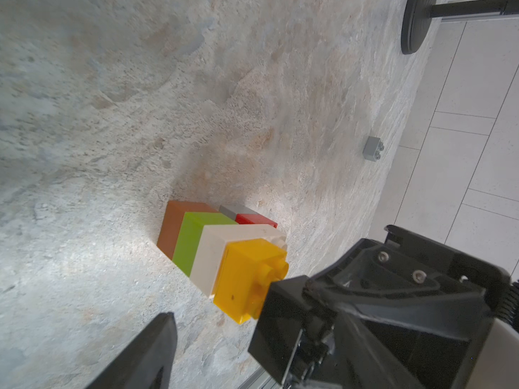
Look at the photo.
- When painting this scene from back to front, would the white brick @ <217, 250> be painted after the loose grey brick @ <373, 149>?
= yes
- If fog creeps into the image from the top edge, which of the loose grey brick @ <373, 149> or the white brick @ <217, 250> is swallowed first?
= the loose grey brick
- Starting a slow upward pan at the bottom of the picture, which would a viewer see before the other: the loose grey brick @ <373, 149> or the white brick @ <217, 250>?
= the white brick
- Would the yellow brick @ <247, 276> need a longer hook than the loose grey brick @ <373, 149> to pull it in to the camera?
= no
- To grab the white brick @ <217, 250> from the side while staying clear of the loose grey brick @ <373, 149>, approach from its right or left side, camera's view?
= left
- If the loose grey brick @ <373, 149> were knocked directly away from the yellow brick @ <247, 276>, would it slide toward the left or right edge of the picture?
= right
